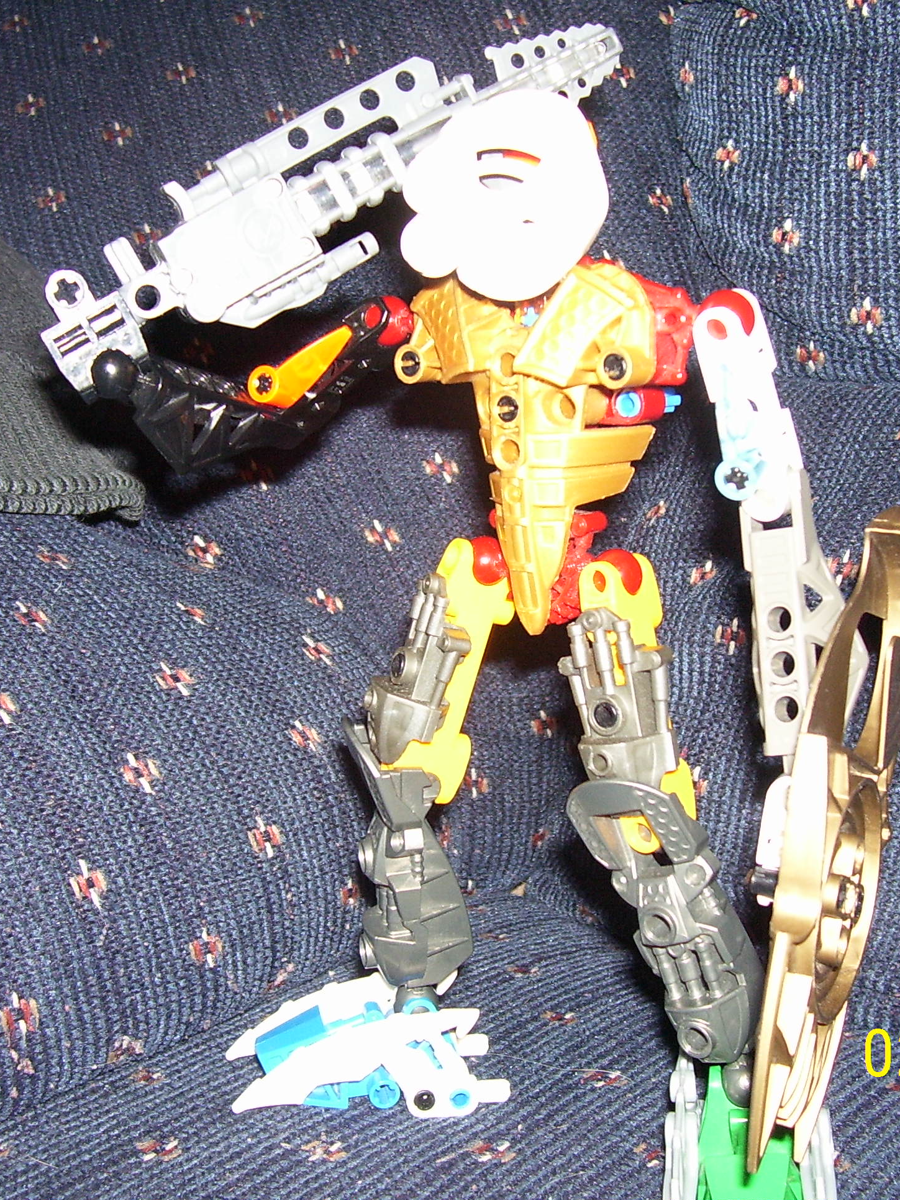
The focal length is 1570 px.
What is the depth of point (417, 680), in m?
0.304
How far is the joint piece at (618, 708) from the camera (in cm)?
30.3
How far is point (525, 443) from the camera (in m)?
0.283
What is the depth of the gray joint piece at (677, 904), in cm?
29.8
